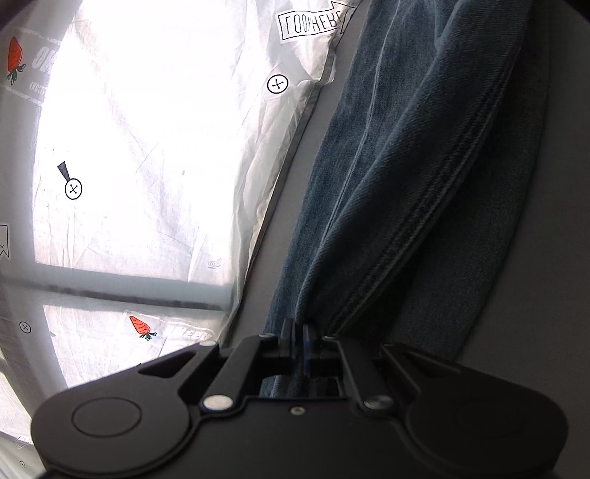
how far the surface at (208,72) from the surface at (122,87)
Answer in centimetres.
11.3cm
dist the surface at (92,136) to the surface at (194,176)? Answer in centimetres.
15.9cm
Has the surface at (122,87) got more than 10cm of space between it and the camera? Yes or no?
yes
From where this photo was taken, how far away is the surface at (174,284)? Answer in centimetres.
41.2cm
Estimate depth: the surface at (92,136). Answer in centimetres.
24.4cm
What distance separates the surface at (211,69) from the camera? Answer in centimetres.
27.5cm
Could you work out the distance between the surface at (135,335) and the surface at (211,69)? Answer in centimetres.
46.7cm
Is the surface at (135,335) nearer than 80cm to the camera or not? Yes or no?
yes
